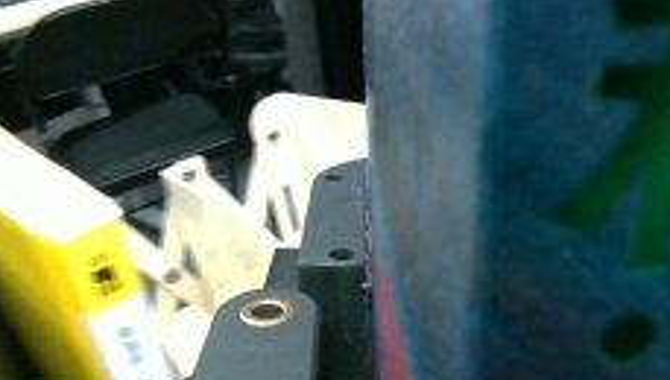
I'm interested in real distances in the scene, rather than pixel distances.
**If I drew a straight line from the spot at pixel <653, 229> to the spot at pixel <36, 349>, how long would it be? Use a full sentence.**
The actual distance between the spot at pixel <653, 229> and the spot at pixel <36, 349> is close to 20.6 cm.

**Which is at less depth: the spot at pixel <291, 232> or the spot at pixel <36, 349>? Use a full sentence.**
For the spot at pixel <291, 232> versus the spot at pixel <36, 349>, closer to the camera is the spot at pixel <36, 349>.

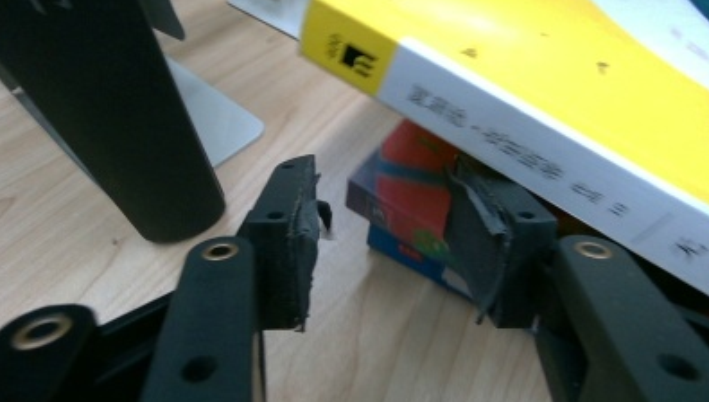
**If I drew a straight line from the spot at pixel <584, 200> to the spot at pixel <306, 103>, how long would it be? Use a full sentence.**
The actual distance between the spot at pixel <584, 200> and the spot at pixel <306, 103> is close to 17.5 cm.

**Which is at less depth: the spot at pixel <503, 88> or the spot at pixel <306, 103>? Use a full sentence.**
For the spot at pixel <503, 88> versus the spot at pixel <306, 103>, closer to the camera is the spot at pixel <503, 88>.

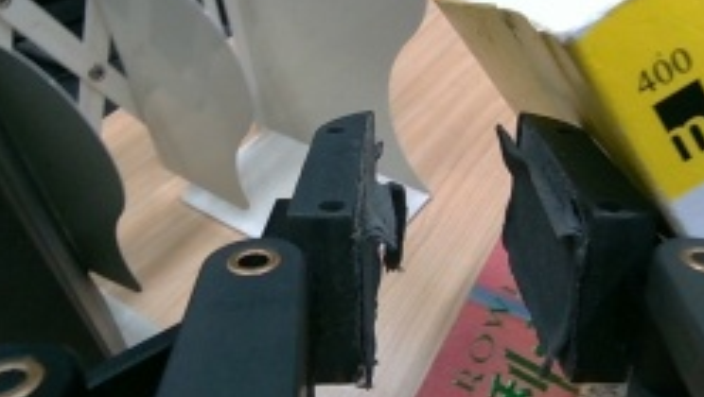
**If I drew a straight line from the spot at pixel <381, 174> to the spot at pixel <319, 389>, how long would it be? Use a full sentence.**
The actual distance between the spot at pixel <381, 174> and the spot at pixel <319, 389> is close to 14.4 cm.

**Which is at less depth: the spot at pixel <180, 233> or the spot at pixel <611, 321>? Use a full sentence.**
For the spot at pixel <180, 233> versus the spot at pixel <611, 321>, closer to the camera is the spot at pixel <611, 321>.

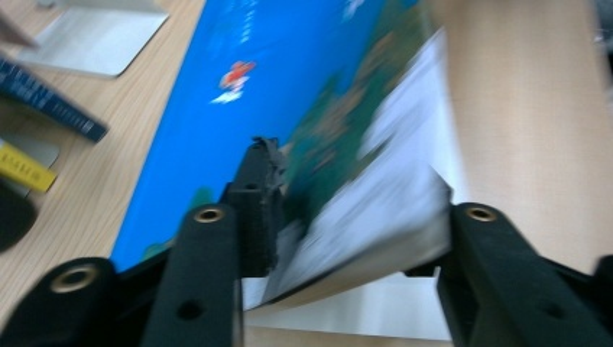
**If I drew a straight line from the spot at pixel <541, 39> to the spot at pixel <512, 200>, how long would it be? Use a full sentence.**
The actual distance between the spot at pixel <541, 39> and the spot at pixel <512, 200> is close to 13.3 cm.

**Which is at less depth: the spot at pixel <541, 39> or the spot at pixel <185, 26>? Use a full sentence.**
For the spot at pixel <541, 39> versus the spot at pixel <185, 26>, closer to the camera is the spot at pixel <541, 39>.

